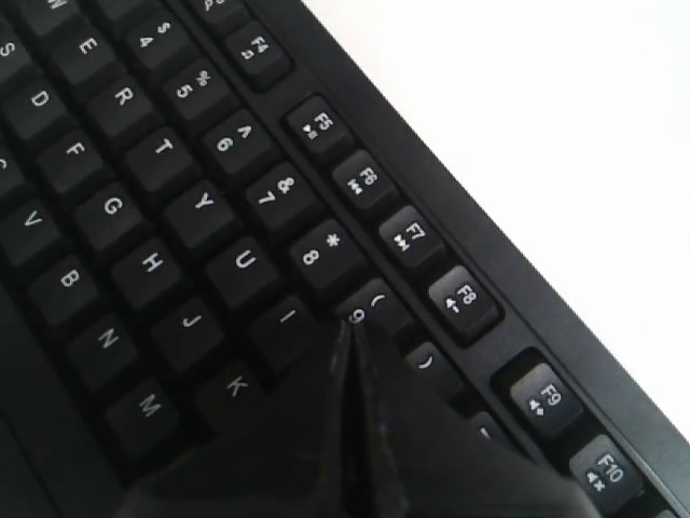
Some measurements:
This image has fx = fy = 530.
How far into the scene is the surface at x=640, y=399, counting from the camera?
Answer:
4.8 inches
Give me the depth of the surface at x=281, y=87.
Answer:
5.6 inches
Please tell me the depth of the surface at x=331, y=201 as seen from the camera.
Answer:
5.3 inches
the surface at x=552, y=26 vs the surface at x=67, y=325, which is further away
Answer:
the surface at x=552, y=26
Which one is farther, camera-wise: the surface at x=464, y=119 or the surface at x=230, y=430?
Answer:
the surface at x=464, y=119
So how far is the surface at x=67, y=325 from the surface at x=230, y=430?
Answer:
1.9 inches
